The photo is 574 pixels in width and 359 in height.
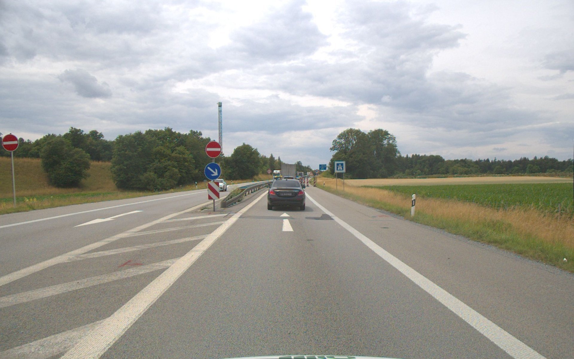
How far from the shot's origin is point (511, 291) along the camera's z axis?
6787 millimetres

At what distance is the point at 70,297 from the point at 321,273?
371 centimetres

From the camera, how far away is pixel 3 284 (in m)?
6.76

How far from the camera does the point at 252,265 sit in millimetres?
8502

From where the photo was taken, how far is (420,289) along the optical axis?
269 inches

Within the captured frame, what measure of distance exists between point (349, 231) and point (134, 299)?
30.5 ft

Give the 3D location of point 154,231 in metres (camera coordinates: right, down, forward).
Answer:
(-3.86, 1.47, 13.63)

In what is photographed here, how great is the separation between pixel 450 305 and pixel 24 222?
47.0ft

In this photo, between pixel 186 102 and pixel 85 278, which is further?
pixel 186 102

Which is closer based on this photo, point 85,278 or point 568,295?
point 568,295

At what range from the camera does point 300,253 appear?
32.7 feet

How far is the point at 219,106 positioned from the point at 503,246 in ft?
46.9

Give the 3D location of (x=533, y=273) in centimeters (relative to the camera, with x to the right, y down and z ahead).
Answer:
(409, 157, 818)

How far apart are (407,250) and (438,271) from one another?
2474mm

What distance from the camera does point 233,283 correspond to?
23.1ft

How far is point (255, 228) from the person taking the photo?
14.9m

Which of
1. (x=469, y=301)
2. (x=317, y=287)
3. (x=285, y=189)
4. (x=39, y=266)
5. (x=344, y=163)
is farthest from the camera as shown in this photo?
(x=344, y=163)

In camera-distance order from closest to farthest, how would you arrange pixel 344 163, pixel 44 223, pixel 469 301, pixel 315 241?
1. pixel 469 301
2. pixel 315 241
3. pixel 44 223
4. pixel 344 163

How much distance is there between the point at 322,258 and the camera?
9.44 m

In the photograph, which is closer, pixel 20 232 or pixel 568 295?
pixel 568 295

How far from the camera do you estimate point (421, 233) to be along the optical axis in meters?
14.3

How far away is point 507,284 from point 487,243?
554 cm

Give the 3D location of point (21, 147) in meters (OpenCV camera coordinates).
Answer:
(-12.54, -1.30, 22.38)
